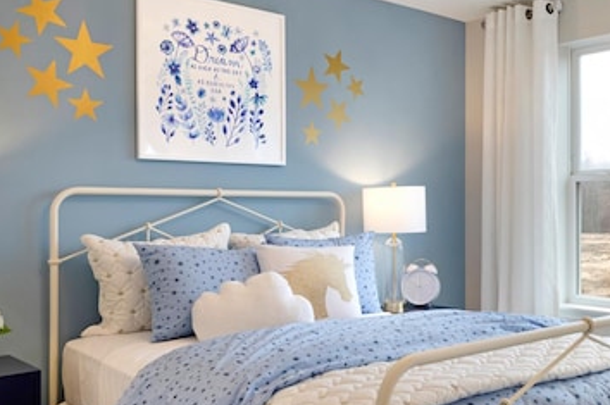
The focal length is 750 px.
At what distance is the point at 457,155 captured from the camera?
4644mm

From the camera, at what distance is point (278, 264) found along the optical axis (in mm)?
3135

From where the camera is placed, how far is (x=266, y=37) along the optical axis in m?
3.77

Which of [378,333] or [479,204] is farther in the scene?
[479,204]

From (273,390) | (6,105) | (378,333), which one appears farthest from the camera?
(6,105)

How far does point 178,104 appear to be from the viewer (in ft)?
11.4

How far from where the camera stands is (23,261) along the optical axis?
3115mm

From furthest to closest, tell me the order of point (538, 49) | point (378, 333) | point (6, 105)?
point (538, 49), point (6, 105), point (378, 333)

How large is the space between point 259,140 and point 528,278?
1.68 m

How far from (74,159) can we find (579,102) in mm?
2754

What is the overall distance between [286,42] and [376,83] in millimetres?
638

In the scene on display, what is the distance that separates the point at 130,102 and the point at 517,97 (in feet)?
6.89

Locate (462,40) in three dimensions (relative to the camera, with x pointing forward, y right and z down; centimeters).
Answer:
(468, 100, -103)

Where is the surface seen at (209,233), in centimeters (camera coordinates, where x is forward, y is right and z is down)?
(336, -41, 14)

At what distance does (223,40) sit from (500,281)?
2.03 meters

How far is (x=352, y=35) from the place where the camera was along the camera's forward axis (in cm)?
413

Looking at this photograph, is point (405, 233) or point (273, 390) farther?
point (405, 233)

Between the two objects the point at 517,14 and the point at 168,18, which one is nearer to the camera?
the point at 168,18

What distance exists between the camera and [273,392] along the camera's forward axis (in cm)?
192

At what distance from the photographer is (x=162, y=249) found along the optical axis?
3.03 metres

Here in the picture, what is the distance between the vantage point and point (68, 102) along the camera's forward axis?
10.6ft

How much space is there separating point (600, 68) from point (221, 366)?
2994mm

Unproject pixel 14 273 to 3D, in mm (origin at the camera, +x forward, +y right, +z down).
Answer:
(3096, -1131, 279)
